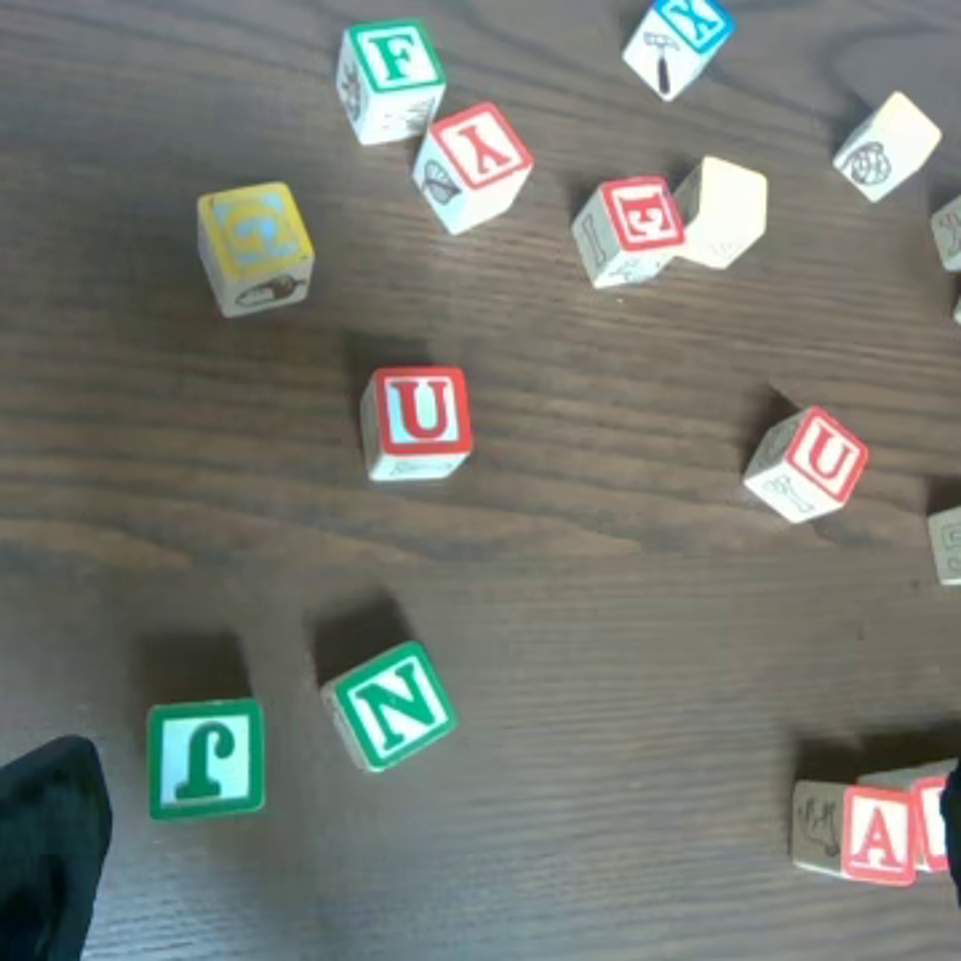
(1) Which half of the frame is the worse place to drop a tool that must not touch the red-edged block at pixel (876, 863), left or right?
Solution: right
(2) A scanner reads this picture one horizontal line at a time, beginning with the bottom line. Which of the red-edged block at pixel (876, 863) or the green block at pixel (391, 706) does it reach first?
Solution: the red-edged block
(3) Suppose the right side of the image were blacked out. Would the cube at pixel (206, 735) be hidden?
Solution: no
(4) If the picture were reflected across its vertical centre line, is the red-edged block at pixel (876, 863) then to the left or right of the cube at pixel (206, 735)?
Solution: left
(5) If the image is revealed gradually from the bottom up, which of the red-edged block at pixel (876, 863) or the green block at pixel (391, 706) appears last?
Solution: the green block
